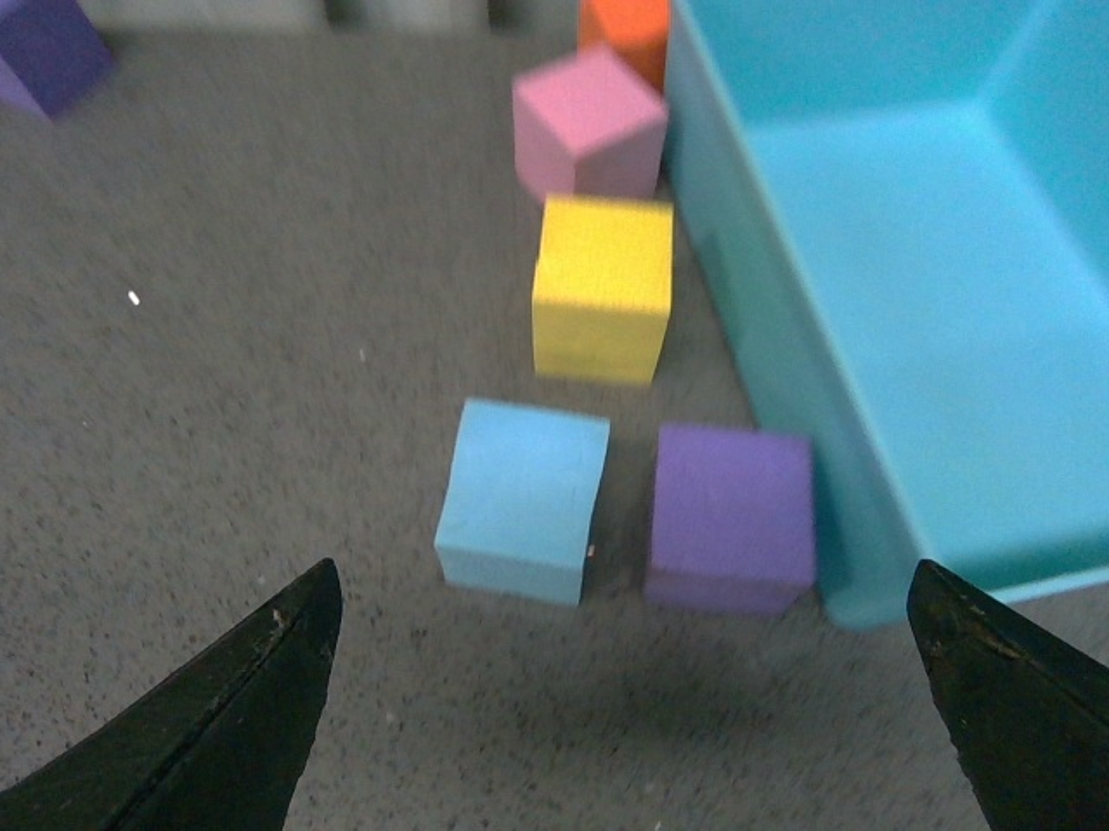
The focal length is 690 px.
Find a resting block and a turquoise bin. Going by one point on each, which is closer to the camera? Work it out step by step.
Resting block: at (586, 116), depth ≈ 33.6 cm
Turquoise bin: at (888, 165), depth ≈ 40.8 cm
Comparison: 33.6 < 40.8
Answer: resting block
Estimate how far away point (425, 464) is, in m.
0.319
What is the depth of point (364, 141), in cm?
41.2
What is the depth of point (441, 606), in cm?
29.1
